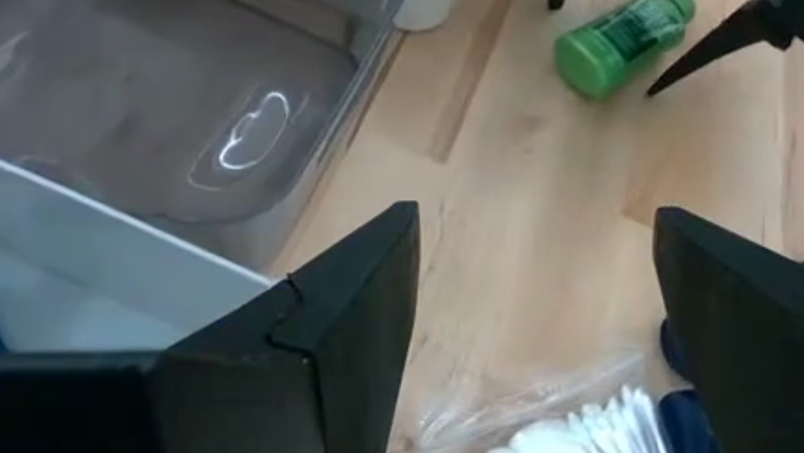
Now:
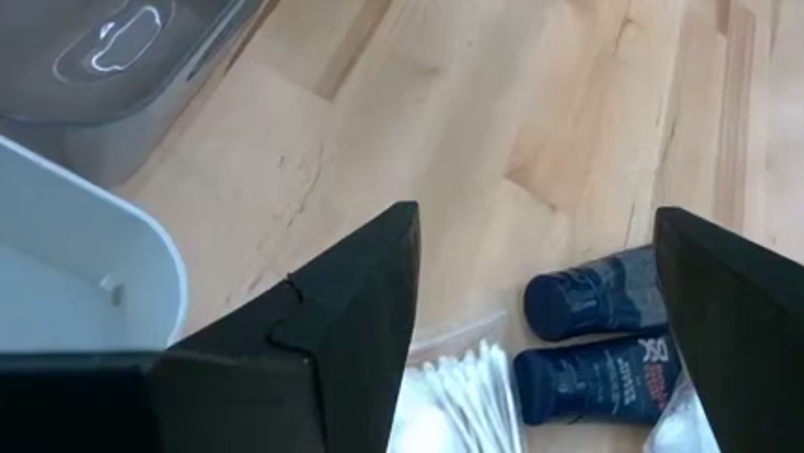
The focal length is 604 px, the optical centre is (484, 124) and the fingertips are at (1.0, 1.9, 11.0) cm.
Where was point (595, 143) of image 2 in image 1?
[710, 170]
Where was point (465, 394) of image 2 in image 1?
[613, 443]
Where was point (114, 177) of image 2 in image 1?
[263, 259]
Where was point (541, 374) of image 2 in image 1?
[689, 417]
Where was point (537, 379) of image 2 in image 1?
[686, 423]
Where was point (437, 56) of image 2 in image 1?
[537, 108]
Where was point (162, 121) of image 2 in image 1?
[298, 202]
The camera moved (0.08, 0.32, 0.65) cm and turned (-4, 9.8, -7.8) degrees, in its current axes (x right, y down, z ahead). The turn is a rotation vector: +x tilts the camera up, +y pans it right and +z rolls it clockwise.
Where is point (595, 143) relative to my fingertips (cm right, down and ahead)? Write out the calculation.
Same point in image 1: (710, 170)
Lens distortion: small
Corrected for the turn = (710, 170) rotated by (4, -9.8, 7.8) degrees = (593, 149)
Shift in y = 149 - 143 = 6 px, too small to triangulate
Depth: about 33.6 cm
Right of the camera = (x - centre x) * depth / focal length = (595 - 484) * 33.6 / 604 = 6.2 cm
Down from the camera = (y - centre y) * depth / focal length = (143 - 124) * 33.6 / 604 = 1.1 cm
Offset = (right, down, depth) - fingertips = (6.2, 1.1, 33.6) - (1.0, 1.9, 11.0) = (5.2, -0.8, 22.6) cm
If I closed now, would that point be between the fingertips? no
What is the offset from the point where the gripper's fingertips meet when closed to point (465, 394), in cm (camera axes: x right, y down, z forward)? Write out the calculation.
Same point in image 1: (613, 443)
Lens distortion: small
Corrected for the turn = (613, 443) rotated by (4, -9.8, 7.8) degrees = (466, 393)
Shift in x = 466 - 465 = 1 px, too small to triangulate
Depth: about 22.9 cm
Right of the camera = (x - centre x) * depth / focal length = (465 - 484) * 22.9 / 604 = -0.7 cm
Down from the camera = (y - centre y) * depth / focal length = (394 - 124) * 22.9 / 604 = 10.2 cm
Offset = (right, down, depth) - fingertips = (-0.7, 10.2, 22.9) - (1.0, 1.9, 11.0) = (-1.7, 8.3, 11.9) cm
If I closed now, would that point be between the fingertips? no
